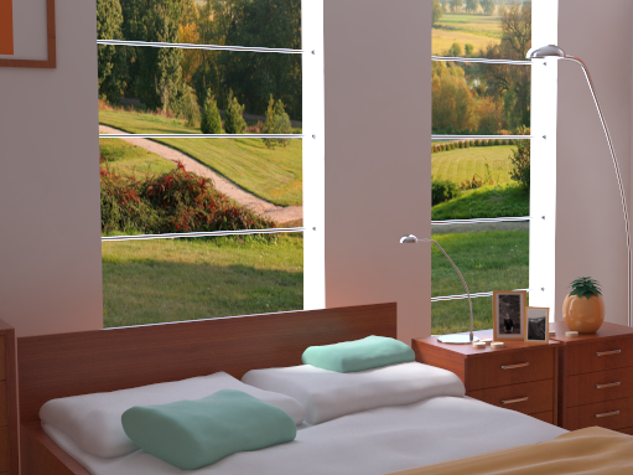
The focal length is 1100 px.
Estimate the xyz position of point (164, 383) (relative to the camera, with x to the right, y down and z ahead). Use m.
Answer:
(-0.50, 0.49, 3.76)

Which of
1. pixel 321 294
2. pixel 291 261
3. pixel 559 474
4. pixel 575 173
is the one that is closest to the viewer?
pixel 559 474

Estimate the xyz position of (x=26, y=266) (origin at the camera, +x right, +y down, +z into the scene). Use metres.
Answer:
(-0.99, 0.10, 3.92)

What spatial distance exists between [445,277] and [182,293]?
162 centimetres

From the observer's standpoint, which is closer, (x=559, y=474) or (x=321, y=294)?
(x=559, y=474)

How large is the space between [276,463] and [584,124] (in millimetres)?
2643

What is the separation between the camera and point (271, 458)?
308cm

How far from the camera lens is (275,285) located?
659cm

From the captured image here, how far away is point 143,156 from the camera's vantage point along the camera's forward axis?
624cm

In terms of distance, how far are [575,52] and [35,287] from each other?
2.59 metres

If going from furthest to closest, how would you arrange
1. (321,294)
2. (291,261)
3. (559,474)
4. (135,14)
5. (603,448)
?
(291,261), (135,14), (321,294), (603,448), (559,474)

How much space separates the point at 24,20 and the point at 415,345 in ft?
6.00

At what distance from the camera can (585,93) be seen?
197 inches

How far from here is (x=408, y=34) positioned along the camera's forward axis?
454 centimetres

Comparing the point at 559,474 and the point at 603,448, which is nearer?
the point at 559,474

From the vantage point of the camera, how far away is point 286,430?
3276 mm

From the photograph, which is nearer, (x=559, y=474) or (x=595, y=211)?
(x=559, y=474)

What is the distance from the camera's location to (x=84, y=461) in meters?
3.19

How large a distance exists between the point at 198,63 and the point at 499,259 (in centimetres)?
221

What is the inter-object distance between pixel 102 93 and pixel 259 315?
2.51 metres

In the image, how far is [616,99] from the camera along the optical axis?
5090 mm

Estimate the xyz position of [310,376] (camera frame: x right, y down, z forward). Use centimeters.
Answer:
(-2, 47, 376)

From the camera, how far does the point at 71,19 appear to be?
154 inches
